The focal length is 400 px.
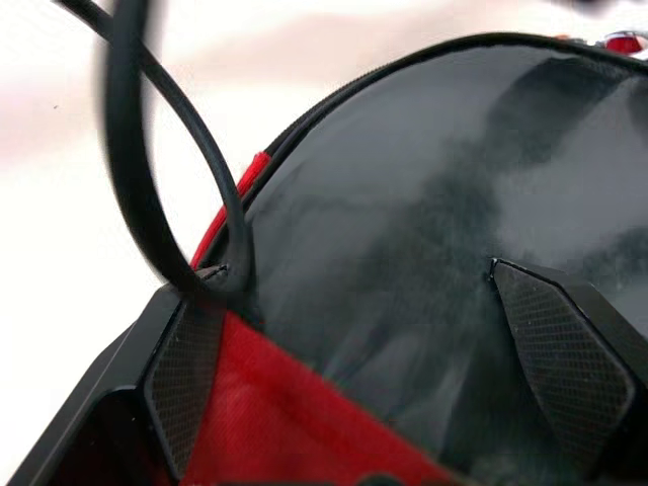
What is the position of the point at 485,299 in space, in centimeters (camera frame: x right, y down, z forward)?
(4.2, 1.4, 10.1)

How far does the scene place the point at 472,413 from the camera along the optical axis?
8.8 cm

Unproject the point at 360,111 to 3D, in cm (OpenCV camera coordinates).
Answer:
(1.4, -4.2, 12.7)

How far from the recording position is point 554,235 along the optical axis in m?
0.11

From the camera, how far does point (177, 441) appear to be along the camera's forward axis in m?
0.07

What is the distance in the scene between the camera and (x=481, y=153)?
12.2 centimetres

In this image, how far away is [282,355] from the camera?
89 mm

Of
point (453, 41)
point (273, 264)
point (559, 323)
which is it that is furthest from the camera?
point (453, 41)

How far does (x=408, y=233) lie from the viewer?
10.9 centimetres

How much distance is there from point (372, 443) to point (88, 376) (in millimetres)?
54

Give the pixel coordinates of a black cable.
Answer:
[153, 153]

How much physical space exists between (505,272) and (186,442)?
7.7 centimetres

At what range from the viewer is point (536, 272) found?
83 millimetres

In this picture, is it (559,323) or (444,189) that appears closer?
(559,323)

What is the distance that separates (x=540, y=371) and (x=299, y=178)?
7.5cm

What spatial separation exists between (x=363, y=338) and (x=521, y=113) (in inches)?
3.67

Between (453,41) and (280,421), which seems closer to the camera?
(280,421)

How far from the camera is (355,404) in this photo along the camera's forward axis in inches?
3.35
